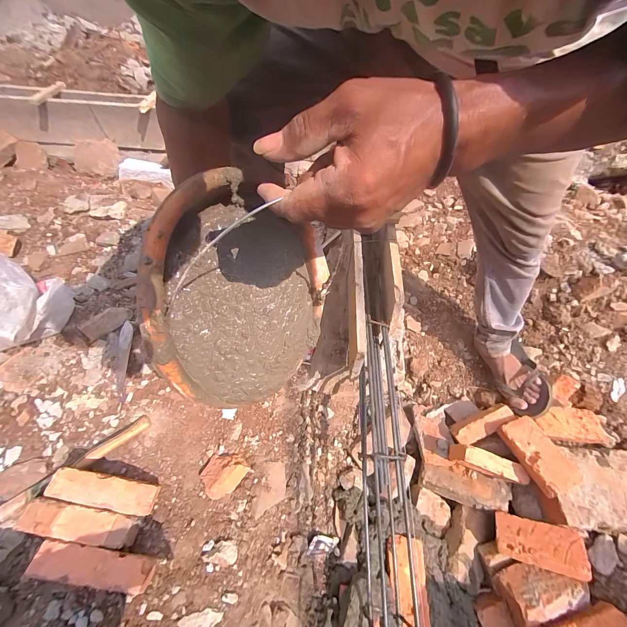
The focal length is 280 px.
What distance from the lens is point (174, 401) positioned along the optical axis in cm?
62.3

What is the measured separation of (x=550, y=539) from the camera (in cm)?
60.0

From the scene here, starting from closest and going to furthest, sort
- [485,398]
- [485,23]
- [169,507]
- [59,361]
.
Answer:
[485,23], [169,507], [59,361], [485,398]

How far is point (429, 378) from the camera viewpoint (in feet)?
2.771

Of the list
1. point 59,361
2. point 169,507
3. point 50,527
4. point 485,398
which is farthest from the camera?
point 485,398

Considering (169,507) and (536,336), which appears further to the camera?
(536,336)

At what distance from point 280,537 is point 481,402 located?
63.4 cm

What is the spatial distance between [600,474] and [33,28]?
3156mm

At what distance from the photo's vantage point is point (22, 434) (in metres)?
0.563

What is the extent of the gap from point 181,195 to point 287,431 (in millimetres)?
606

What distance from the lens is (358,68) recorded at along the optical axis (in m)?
0.432

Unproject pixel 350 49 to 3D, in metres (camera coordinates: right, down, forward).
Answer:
(0.055, -0.393, 0.418)

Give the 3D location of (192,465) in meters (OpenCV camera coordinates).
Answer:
(-0.247, 0.310, 0.574)

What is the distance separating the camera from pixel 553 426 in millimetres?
712

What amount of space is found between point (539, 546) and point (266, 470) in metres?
0.600

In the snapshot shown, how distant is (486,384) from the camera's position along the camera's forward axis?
0.836m

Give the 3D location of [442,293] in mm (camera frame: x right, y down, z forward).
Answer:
(409, -64, 895)

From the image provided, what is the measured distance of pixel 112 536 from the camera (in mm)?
426

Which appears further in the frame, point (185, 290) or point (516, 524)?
point (516, 524)

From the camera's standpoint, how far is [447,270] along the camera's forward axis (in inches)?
35.84

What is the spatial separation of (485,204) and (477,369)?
0.524 metres

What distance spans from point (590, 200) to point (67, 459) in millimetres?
1708

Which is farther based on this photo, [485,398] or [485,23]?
[485,398]
